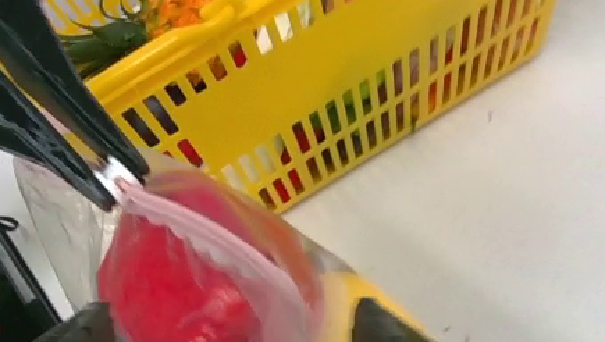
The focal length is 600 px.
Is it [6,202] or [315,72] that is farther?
[6,202]

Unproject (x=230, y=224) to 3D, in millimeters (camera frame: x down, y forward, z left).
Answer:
(19, 209, 27)

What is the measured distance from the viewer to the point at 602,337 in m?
0.43

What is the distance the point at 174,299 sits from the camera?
19.2cm

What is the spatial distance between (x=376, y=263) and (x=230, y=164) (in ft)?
0.49

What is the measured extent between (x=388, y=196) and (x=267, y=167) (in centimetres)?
11.9

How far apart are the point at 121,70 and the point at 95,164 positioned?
15.2 cm

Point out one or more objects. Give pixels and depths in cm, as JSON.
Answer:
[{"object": "little toy pineapple", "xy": [182, 0], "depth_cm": 50.4}]

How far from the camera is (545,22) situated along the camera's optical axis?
556mm

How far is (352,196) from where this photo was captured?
546mm

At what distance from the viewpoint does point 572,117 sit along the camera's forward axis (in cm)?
54.4

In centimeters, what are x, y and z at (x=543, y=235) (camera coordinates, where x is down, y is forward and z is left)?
(5.1, 48.6, -18.4)

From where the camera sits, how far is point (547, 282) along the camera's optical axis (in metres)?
0.46

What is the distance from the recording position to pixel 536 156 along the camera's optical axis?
1.736 feet

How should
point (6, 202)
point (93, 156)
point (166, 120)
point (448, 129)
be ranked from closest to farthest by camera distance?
point (93, 156), point (166, 120), point (448, 129), point (6, 202)

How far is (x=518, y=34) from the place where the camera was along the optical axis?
1.801 ft

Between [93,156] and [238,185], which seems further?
[238,185]

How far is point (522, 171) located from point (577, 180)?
0.136 feet
